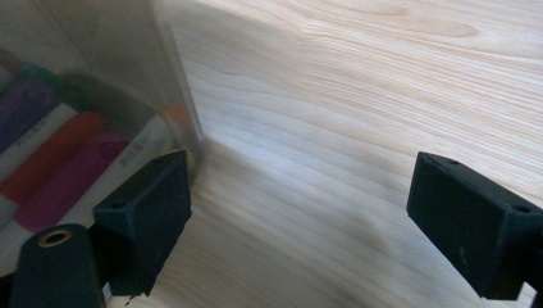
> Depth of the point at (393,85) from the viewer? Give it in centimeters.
Close to 15.1 centimeters.
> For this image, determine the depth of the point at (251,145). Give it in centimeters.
About 13.8 centimeters from the camera.
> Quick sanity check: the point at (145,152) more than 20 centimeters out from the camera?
no
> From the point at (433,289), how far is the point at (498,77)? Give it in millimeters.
About 119 millimeters.
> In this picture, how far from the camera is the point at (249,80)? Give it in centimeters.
Maybe 15.9 centimeters.
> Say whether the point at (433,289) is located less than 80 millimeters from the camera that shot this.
no
